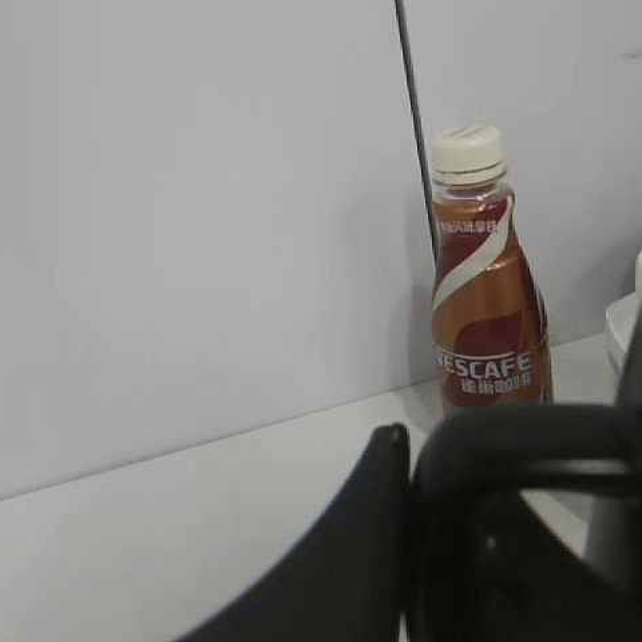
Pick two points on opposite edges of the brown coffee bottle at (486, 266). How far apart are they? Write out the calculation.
Real size ≈ 4.3 cm
Edge pixels: (436, 274), (527, 261)
Apparent size = sqrt((527 - 436)^2 + (274 - 261)^2) = 92 px
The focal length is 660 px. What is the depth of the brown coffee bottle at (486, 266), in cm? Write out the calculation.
Distance from the camera = focal length * real size / apparent size = 660 * 4.3 / 92 = 30.8 cm
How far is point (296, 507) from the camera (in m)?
0.326
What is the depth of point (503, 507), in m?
0.086
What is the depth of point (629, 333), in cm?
24.3
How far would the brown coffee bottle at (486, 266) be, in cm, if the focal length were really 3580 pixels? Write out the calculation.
Distance from the camera = focal length * real size / apparent size = 3580 * 4.3 / 92 = 167.3 cm
